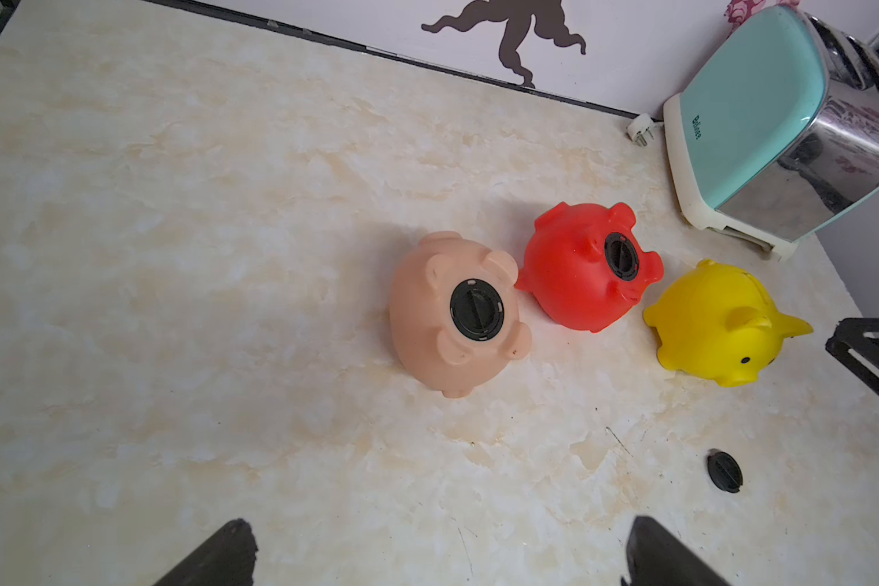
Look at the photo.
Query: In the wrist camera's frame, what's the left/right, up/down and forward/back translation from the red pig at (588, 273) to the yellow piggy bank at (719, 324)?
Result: right by 14 centimeters / down by 4 centimeters / forward by 3 centimeters
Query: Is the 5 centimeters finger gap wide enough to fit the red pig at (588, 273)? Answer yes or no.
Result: no
